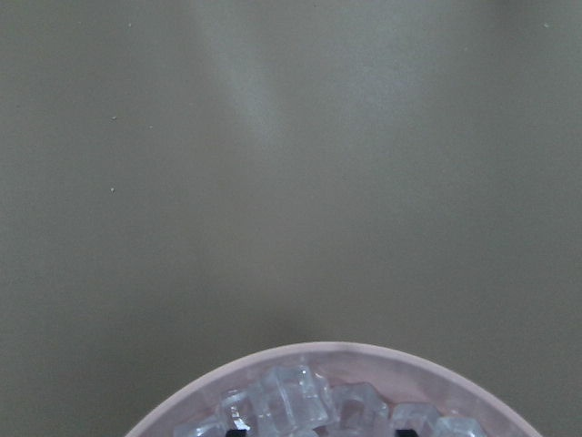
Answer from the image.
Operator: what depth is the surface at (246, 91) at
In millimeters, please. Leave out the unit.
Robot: 316
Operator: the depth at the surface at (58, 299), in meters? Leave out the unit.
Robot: 0.263
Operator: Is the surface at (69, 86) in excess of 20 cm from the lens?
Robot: Yes.
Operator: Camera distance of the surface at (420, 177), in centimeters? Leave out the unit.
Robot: 29.3
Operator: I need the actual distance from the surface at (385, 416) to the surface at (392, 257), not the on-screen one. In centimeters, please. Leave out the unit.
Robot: 11.0
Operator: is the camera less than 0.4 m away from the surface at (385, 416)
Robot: Yes.
